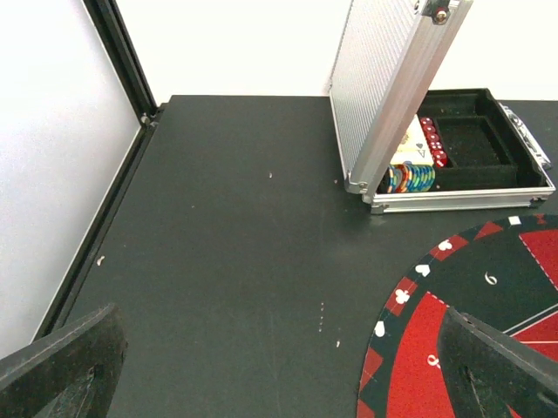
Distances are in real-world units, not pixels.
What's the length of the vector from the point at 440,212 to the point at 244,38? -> 14.2 inches
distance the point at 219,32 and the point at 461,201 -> 15.7 inches
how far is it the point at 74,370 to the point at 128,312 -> 11.9 inches
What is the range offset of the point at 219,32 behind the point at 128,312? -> 5.6 inches
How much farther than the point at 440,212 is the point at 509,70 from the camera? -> 3.6 inches
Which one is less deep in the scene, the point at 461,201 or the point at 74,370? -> The point at 74,370
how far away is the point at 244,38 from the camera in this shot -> 19.4 inches
